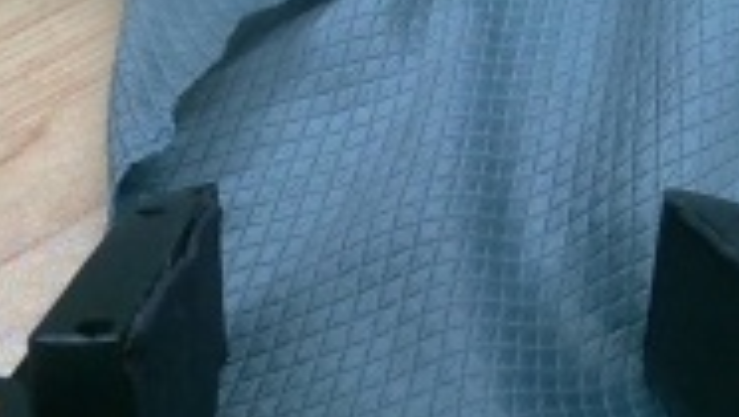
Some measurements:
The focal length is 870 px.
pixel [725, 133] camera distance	11 centimetres.
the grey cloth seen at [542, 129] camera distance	12 centimetres.
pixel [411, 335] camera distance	11 centimetres.
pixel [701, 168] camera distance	10 centimetres.
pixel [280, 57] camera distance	13 centimetres.
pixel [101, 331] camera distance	7 centimetres.
